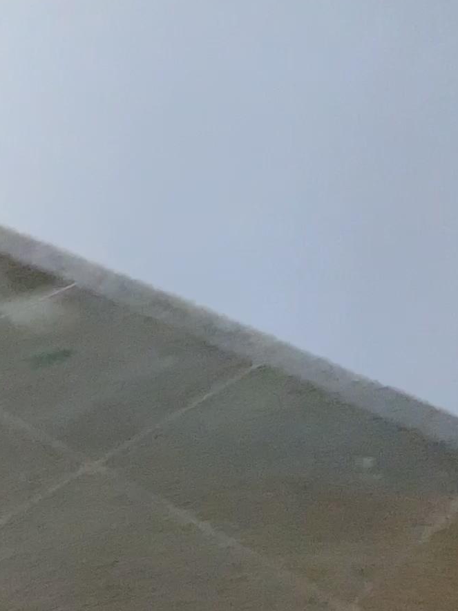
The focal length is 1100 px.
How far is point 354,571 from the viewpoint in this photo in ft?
7.08

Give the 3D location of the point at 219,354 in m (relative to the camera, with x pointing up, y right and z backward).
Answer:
(-0.13, -0.03, -2.89)

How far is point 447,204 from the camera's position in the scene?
94.4 inches

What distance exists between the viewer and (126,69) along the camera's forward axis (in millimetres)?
2867

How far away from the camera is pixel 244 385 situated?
2.77 metres

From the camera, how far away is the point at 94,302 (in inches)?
123

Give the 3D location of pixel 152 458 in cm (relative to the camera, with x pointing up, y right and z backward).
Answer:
(-35, -17, -247)

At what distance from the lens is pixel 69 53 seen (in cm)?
298

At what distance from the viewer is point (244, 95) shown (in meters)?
2.65

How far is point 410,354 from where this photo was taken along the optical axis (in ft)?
8.51

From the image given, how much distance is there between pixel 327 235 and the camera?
8.65 feet
